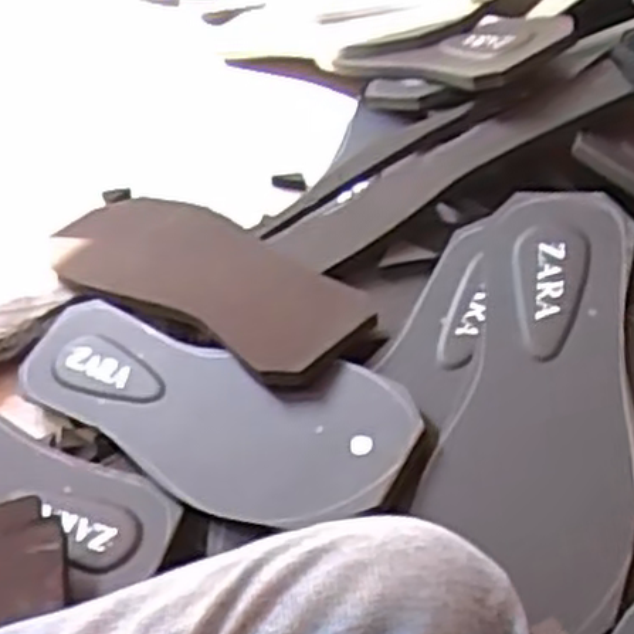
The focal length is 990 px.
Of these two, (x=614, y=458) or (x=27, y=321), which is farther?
(x=27, y=321)

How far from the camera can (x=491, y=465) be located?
0.484 meters

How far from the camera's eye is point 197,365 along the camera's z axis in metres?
0.563

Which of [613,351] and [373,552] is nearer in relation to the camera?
[373,552]

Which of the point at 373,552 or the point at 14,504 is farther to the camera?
the point at 14,504

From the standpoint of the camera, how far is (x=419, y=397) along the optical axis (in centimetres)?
52.7

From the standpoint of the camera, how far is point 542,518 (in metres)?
0.462

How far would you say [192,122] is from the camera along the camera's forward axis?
1.024 m

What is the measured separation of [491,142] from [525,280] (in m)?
0.112

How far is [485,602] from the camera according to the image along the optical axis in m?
0.340

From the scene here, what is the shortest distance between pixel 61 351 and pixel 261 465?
0.164 meters

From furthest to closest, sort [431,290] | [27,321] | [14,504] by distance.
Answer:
1. [27,321]
2. [431,290]
3. [14,504]

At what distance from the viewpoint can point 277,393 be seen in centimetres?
52.7

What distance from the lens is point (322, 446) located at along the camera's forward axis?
50.5 cm

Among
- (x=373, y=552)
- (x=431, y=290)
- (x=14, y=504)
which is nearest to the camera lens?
(x=373, y=552)

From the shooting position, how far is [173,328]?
1.962 feet

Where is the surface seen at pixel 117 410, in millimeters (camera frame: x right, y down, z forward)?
(-113, 53, 560)

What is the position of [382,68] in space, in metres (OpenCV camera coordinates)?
(0.045, -0.172, 0.688)

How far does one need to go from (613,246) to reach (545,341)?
60 mm

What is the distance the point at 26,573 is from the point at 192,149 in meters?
0.666

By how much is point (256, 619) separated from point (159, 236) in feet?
1.225

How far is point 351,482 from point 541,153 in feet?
0.715

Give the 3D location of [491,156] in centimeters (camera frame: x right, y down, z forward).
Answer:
(10.3, -9.5, 58.9)
